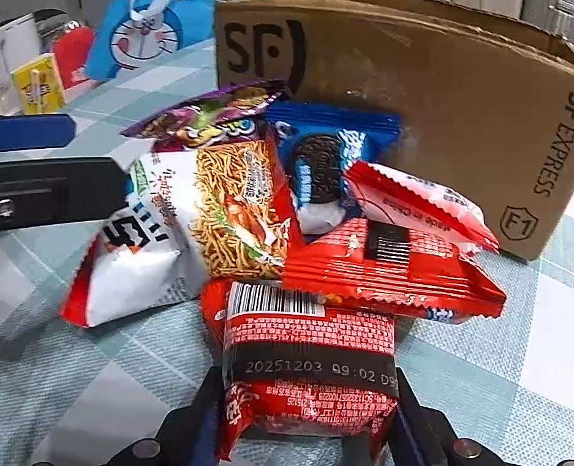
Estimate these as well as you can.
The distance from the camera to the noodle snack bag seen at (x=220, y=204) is 15.9 centimeters.
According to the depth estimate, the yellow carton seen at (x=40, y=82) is 52.3 centimeters from the camera.
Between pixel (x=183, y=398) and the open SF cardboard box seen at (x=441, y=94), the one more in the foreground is pixel (x=183, y=398).
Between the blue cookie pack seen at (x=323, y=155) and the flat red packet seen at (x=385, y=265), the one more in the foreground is the flat red packet.
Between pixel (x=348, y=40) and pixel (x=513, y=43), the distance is 8.1 centimeters.
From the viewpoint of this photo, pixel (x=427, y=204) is 14.2 centimeters away.
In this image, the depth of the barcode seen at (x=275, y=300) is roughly 11.9 centimeters.
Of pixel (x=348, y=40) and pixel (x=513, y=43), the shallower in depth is pixel (x=513, y=43).
